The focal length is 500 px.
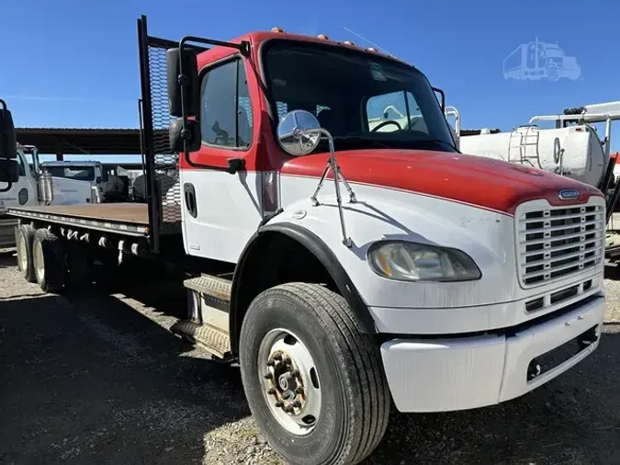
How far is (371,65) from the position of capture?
3.83m

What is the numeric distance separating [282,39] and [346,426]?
252 cm

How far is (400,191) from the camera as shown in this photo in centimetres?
255

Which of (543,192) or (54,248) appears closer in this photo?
(543,192)

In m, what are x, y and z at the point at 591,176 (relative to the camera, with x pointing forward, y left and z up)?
(9.63, -5.45, 1.08)

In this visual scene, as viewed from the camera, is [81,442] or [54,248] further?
[54,248]

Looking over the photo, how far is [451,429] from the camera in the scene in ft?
10.5

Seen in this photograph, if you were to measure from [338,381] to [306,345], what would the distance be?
0.29 m

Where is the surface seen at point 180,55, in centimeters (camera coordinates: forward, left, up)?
(312, 81, 111)

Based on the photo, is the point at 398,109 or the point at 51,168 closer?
the point at 398,109

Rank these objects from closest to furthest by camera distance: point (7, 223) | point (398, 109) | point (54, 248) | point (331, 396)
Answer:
point (331, 396), point (398, 109), point (54, 248), point (7, 223)

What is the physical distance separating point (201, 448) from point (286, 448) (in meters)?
0.61

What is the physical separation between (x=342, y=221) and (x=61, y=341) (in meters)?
4.22

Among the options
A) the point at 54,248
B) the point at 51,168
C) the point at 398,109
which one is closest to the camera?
the point at 398,109

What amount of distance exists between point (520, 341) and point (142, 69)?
3.20m

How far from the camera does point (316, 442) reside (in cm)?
257

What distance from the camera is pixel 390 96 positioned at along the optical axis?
3.88 m

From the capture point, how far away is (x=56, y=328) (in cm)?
578

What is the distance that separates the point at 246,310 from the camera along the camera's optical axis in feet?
10.7

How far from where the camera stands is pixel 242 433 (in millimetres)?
3209

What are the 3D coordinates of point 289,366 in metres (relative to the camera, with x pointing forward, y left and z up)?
(2.77, 0.11, -0.74)

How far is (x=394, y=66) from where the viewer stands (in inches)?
157

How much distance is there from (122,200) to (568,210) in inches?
848
